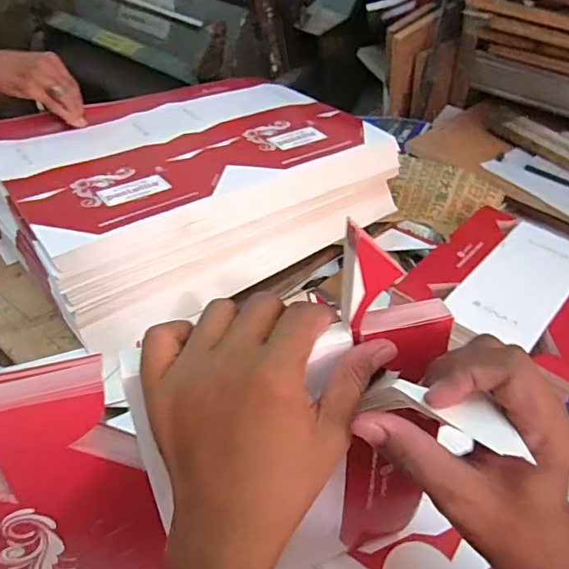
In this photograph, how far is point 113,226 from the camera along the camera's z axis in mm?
653

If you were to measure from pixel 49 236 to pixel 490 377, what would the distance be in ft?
1.799

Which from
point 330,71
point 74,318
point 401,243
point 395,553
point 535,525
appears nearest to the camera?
point 535,525

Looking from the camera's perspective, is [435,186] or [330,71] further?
[330,71]

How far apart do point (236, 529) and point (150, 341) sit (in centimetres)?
10.0

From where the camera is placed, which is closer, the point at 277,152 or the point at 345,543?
the point at 345,543

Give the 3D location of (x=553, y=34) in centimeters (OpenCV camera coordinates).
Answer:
(47.7, -44.0, 90.6)

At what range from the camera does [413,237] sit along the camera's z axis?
0.824m

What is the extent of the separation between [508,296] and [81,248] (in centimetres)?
53.5

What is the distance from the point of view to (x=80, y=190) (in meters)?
0.717

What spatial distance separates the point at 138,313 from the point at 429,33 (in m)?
0.776

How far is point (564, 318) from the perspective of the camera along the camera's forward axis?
24.89 inches

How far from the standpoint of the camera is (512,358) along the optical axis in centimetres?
23.2

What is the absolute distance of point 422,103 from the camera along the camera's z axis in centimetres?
109.5

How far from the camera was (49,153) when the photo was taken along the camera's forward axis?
0.803m

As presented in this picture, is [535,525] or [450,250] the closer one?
[535,525]

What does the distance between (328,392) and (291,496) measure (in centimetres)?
5.6

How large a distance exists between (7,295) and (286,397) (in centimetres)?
64.5

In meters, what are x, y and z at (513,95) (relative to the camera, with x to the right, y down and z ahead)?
(0.470, -0.386, 1.052)

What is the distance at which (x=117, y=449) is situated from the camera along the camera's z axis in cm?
29.1

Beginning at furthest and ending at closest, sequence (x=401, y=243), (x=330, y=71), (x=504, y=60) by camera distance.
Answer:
(x=330, y=71) > (x=504, y=60) > (x=401, y=243)

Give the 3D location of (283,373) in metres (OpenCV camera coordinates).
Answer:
(0.000, 0.042, 0.241)

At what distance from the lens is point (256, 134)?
0.852 meters
